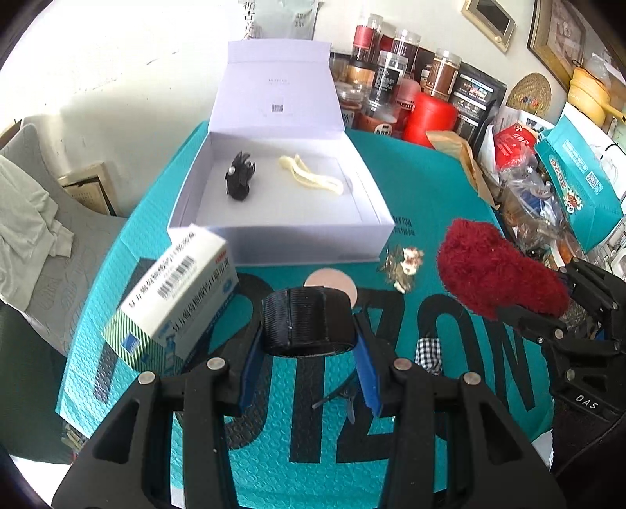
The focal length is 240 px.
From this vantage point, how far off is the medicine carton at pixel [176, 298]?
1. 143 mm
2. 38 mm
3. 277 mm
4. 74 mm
1
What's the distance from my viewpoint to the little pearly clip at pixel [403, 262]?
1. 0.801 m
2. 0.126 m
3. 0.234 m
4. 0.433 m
3
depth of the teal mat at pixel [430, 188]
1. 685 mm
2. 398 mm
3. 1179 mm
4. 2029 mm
2
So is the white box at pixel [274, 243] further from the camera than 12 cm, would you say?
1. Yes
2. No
1
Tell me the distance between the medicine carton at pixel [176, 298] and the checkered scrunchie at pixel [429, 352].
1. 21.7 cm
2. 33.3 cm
1
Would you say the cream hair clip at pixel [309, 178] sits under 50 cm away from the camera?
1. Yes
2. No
1
